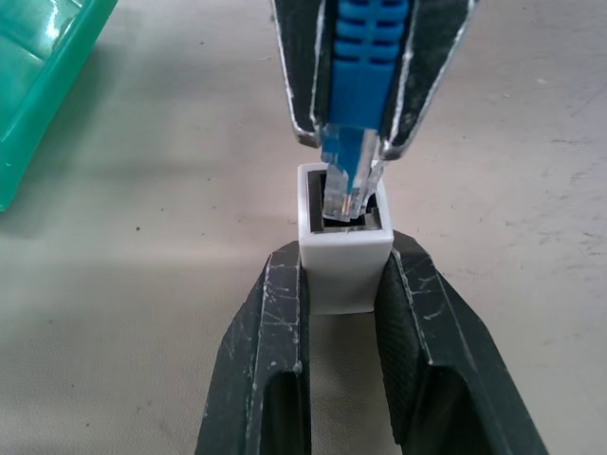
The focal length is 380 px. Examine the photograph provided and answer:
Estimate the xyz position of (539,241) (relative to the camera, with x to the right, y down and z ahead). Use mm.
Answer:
(67, 3, 105)

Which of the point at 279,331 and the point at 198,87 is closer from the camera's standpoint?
the point at 279,331

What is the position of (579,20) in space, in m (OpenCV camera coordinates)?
(0.117, -0.089, 0.157)

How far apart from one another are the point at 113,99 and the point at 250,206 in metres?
0.078

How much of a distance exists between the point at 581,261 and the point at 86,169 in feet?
0.508

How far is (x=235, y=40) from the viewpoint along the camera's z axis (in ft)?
0.522

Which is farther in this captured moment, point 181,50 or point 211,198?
point 181,50

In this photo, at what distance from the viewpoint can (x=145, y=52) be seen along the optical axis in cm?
15.9

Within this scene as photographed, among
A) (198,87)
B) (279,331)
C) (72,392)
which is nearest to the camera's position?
(279,331)

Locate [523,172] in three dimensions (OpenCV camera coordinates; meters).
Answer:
(0.070, -0.018, 0.118)

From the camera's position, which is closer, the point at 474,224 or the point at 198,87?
the point at 474,224

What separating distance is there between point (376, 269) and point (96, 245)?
8.4 cm

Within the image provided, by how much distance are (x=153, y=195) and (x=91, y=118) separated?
49 mm

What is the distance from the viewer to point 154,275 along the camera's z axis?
0.345ft

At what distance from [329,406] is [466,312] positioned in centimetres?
3.8

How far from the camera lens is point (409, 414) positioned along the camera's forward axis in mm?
65

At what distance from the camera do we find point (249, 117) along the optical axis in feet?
0.441

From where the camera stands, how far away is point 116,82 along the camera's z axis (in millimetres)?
149

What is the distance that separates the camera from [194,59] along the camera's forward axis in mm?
155

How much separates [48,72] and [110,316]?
8.1 cm

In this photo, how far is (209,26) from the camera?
0.544 feet

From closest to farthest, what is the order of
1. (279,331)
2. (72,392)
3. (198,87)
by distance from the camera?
(279,331), (72,392), (198,87)

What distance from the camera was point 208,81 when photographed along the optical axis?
14.7 cm
